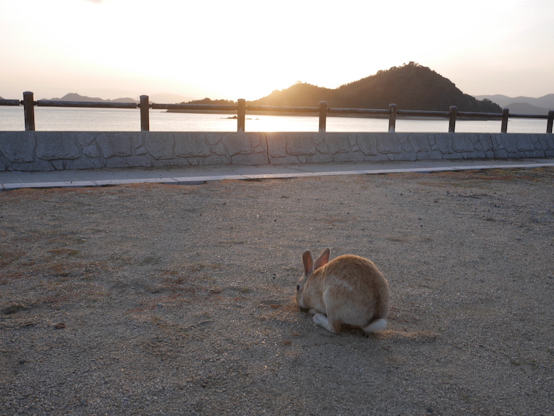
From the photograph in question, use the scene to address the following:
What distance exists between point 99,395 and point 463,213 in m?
5.53

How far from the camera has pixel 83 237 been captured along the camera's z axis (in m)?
4.75

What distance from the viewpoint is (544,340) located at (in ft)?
9.46

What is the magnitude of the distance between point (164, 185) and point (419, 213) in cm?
410

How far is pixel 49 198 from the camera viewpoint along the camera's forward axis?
646 centimetres

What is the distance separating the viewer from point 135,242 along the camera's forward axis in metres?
4.64

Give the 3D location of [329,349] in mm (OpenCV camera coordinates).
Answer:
(309, 821, 2693)

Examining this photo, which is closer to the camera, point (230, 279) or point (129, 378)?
point (129, 378)

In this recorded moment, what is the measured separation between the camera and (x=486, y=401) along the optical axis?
225 centimetres

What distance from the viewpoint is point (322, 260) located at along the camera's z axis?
330 cm

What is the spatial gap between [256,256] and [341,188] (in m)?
4.04

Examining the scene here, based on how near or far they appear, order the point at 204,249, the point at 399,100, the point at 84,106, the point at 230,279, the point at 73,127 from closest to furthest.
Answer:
the point at 230,279, the point at 204,249, the point at 84,106, the point at 73,127, the point at 399,100

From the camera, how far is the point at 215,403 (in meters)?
2.17

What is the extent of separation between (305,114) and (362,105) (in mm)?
25608

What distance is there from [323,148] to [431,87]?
29792 millimetres

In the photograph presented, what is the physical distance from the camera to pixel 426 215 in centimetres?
621

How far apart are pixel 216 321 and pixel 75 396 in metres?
0.99

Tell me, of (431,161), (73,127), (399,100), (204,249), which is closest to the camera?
(204,249)

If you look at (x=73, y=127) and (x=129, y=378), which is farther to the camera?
(x=73, y=127)

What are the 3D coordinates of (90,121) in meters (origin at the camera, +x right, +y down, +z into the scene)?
(-18.02, -8.33, 44.62)

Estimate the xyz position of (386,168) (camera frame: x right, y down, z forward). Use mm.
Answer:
(2652, -962, 11164)

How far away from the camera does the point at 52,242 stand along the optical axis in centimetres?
456

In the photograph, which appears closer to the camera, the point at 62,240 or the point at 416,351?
the point at 416,351
